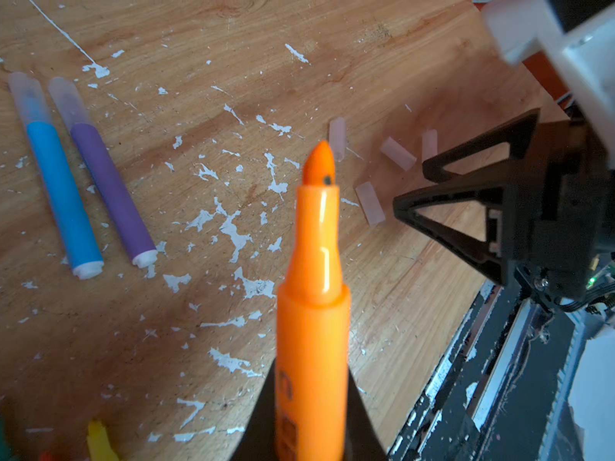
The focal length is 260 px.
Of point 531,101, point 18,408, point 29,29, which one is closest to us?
point 18,408

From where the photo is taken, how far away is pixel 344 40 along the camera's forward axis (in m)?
0.293

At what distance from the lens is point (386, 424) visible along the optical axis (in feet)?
0.654

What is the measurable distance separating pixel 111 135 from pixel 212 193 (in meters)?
0.081

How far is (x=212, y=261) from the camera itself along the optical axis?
186 mm

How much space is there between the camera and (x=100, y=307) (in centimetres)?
15.8

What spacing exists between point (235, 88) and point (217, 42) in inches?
1.94

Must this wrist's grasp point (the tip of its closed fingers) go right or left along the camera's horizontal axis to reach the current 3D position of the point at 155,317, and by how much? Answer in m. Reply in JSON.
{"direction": "left", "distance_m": 0.095}

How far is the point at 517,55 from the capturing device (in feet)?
0.391

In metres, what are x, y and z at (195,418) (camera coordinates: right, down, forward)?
(-0.069, 0.107, 0.161)

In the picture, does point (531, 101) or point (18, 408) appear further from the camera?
point (531, 101)

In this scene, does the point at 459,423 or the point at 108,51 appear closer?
the point at 108,51

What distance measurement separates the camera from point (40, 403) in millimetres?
140

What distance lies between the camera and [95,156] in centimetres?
16.7

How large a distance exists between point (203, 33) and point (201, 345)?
249 millimetres

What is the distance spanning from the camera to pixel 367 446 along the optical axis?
0.220 feet

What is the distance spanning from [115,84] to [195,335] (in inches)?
7.36

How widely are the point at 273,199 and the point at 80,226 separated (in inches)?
4.97

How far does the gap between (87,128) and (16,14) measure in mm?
108

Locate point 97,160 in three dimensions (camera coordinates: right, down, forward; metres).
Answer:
(-0.139, -0.043, 0.167)

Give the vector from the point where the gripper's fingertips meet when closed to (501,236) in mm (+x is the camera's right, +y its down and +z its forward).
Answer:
(104, -45, 42)

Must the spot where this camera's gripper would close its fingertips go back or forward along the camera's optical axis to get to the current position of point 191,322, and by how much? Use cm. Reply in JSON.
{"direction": "forward", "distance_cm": 7.7}

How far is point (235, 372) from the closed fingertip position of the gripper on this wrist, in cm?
9.9

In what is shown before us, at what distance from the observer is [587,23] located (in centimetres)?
10.2

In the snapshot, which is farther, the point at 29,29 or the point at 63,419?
the point at 29,29

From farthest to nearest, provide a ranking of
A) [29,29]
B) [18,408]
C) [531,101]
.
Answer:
[531,101] → [29,29] → [18,408]

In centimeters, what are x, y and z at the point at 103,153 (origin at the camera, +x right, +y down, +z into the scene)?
(-13.8, -4.9, 17.1)
